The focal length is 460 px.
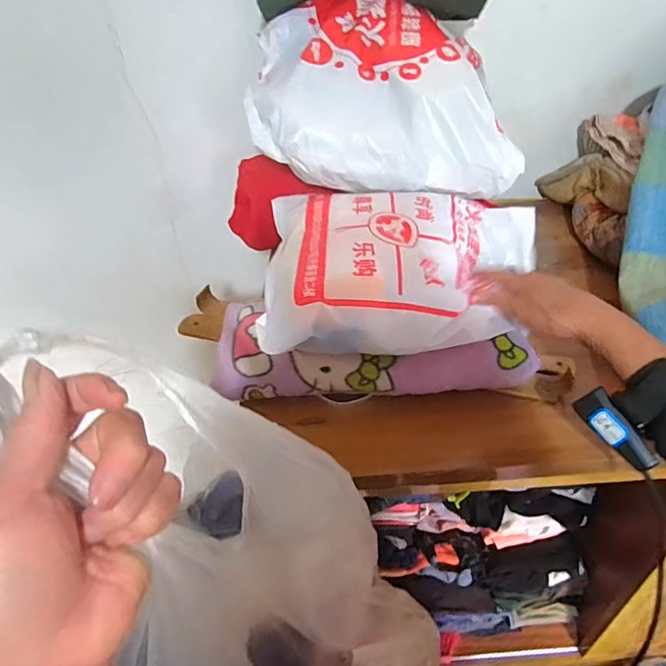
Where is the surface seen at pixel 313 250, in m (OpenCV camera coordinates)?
(-0.017, -0.080, 0.444)

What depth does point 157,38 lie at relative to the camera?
27.19 inches

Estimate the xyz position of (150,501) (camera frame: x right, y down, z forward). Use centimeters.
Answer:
(-7.9, 7.3, 21.4)

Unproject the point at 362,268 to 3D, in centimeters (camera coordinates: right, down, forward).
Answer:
(2.8, -5.9, 41.3)

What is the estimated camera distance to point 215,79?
73.0cm

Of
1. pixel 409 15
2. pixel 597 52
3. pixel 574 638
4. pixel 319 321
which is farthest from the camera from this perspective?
pixel 574 638

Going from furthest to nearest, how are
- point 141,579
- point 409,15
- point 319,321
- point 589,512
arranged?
point 589,512
point 409,15
point 319,321
point 141,579

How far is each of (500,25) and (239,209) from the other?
19.88 inches

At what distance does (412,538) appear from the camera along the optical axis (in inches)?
38.38

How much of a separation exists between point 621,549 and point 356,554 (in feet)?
2.94

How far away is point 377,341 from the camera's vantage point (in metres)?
0.41

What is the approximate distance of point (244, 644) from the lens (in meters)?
0.25

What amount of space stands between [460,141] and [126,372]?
91.7cm

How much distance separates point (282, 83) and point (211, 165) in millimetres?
343

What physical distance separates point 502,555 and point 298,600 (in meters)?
0.86

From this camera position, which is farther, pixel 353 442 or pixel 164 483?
pixel 353 442

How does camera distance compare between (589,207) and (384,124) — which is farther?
(589,207)

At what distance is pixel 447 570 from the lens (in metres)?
0.97

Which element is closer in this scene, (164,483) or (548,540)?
(164,483)

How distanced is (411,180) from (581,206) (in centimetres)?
34.8

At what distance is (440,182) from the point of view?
1.668 ft

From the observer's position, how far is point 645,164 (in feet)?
1.78

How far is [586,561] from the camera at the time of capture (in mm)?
940
